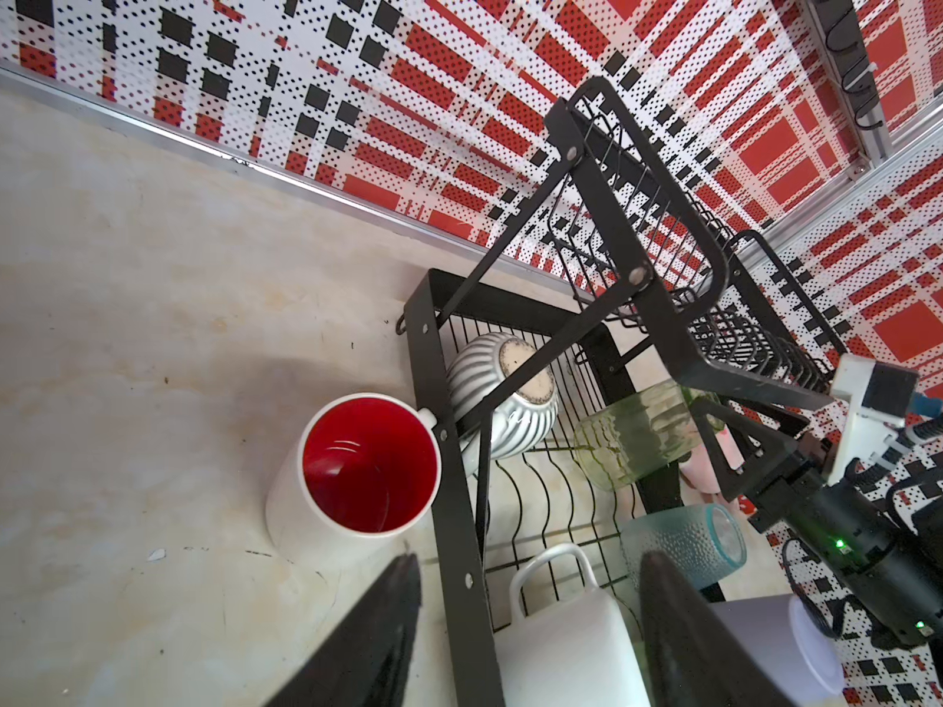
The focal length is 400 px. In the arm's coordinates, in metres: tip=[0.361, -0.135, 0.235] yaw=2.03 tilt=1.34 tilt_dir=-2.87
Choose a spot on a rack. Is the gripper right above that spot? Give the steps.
Rack: pixel (622, 212)
Where the gripper would land: (282, 696)
Gap right in the picture ≈ 0.039 m
Gap up in the picture ≈ 0.170 m
Picture right, in the arm's axes = (cos(yaw), sin(yaw)) = (cos(2.03), sin(2.03)) = (-0.443, 0.896)
Picture up, in the arm's axes = (-sin(yaw), cos(yaw)) = (-0.896, -0.443)
Move = gap right * picture right + gap up * picture up = 0.039 * (-0.443, 0.896) + 0.170 * (-0.896, -0.443) = (-0.170, -0.040) m
Goal = tip + move = (0.361, -0.135) + (-0.170, -0.040) = (0.191, -0.175) m
Length of the move = sqrt((-0.170)^2 + (-0.040)^2) = 0.175 m
Lined up (within 0.02 m)? 0.175 >= 0.02, so no
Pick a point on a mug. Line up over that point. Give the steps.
Mug: pixel (354, 487)
Where the gripper would land: (282, 696)
Gap right in the picture ≈ 0.000 m
Gap up in the picture ≈ 0.110 m
Picture right, in the arm's axes = (cos(yaw), sin(yaw)) = (cos(2.03), sin(2.03)) = (-0.443, 0.896)
Picture up, in the arm's axes = (-sin(yaw), cos(yaw)) = (-0.896, -0.443)
Move = gap right * picture right + gap up * picture up = 0.000 * (-0.443, 0.896) + 0.110 * (-0.896, -0.443) = (-0.099, -0.049) m
Goal = tip + move = (0.361, -0.135) + (-0.099, -0.049) = (0.262, -0.184) m
Length of the move = sqrt((-0.099)^2 + (-0.049)^2) = 0.110 m
Lined up to begin with (within 0.02 m)? 0.110 >= 0.02, so no
